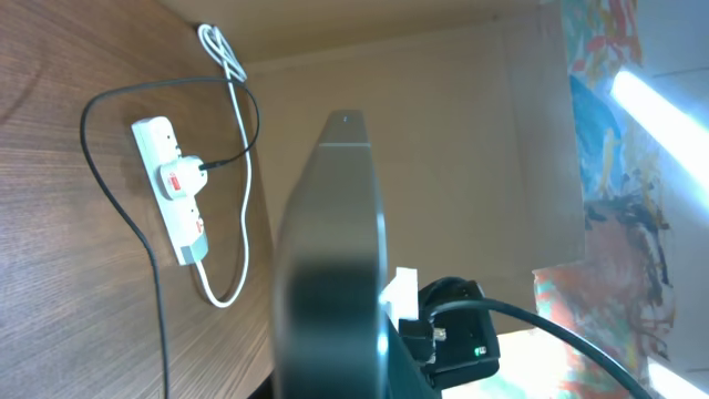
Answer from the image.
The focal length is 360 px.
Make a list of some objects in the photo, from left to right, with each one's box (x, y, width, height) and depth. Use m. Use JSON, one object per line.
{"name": "white power strip", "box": [132, 116, 76, 149], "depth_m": 0.455}
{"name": "white power plug", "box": [160, 155, 47, 45], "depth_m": 0.456}
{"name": "colorful painting", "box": [535, 0, 140, 398], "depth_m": 2.319}
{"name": "fluorescent tube light", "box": [610, 70, 99, 120], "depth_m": 2.132}

